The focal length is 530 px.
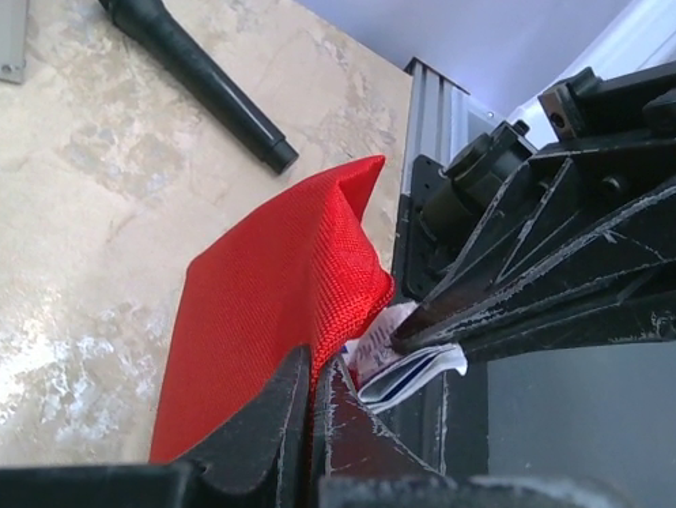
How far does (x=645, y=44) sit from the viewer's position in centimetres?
40.1

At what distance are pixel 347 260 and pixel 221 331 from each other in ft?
0.21

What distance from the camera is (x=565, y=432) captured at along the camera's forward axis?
51.0 centimetres

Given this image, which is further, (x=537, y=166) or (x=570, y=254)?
(x=537, y=166)

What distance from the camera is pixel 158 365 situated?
0.35m

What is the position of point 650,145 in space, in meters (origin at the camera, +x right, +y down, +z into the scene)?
(0.081, -0.028, 0.136)

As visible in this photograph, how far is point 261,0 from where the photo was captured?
63.9 cm

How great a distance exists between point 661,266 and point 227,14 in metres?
0.57

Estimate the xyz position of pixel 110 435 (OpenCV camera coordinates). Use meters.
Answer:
(-0.138, 0.110, 0.317)

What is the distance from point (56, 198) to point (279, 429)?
13.93 inches

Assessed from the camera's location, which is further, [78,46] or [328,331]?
[78,46]

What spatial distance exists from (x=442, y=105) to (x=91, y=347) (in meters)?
0.56

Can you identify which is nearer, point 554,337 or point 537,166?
point 554,337

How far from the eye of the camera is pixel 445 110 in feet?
2.35

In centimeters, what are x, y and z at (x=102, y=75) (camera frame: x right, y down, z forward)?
(-20.1, -15.1, 45.7)

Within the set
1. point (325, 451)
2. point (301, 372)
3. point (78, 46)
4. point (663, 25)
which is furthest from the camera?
point (78, 46)

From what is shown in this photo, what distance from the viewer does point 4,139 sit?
0.38 metres

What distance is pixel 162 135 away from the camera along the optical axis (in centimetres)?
45.6

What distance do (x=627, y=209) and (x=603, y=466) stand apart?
48.6 centimetres

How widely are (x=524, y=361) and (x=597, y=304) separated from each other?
1.387 feet

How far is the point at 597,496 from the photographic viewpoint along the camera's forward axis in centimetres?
3.3

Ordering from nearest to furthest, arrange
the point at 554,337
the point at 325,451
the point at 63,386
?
the point at 325,451 < the point at 554,337 < the point at 63,386

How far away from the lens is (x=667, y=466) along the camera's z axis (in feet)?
1.85
